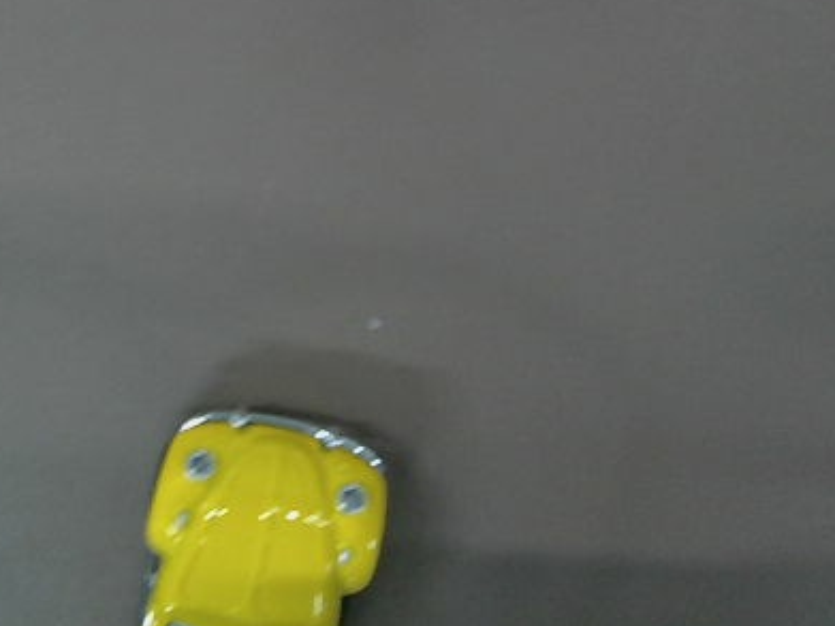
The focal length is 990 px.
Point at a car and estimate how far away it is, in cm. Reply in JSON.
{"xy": [268, 498], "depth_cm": 22.7}
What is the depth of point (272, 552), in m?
0.23
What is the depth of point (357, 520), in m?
0.23
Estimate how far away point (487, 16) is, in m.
0.20
